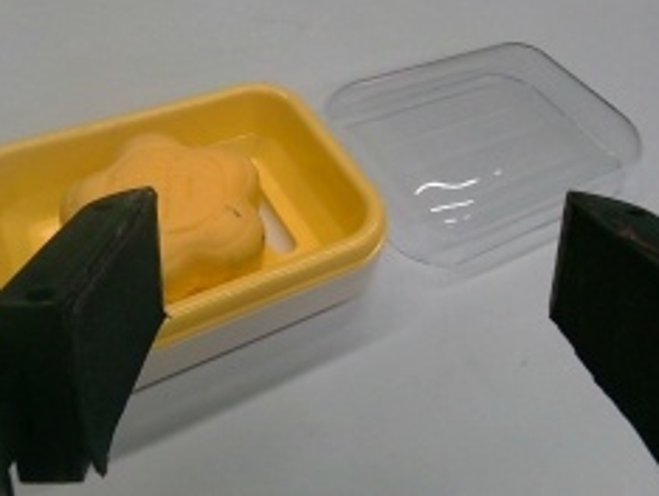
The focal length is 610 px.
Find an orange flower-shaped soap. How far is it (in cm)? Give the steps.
Position in the image: (201, 178)
Endpoints: (120, 161), (255, 267)
Size in pixels = sqrt((255 - 120)^2 + (267 - 161)^2) = 172 px
True size ≈ 5.6 cm
Distance = focal length * true size / size in pixels = 610 * 5.6 / 172 = 19.9 cm
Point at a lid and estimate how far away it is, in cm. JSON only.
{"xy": [480, 131], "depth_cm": 29.7}
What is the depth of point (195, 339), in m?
0.179
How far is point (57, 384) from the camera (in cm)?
6.6
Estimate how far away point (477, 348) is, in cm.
21.6
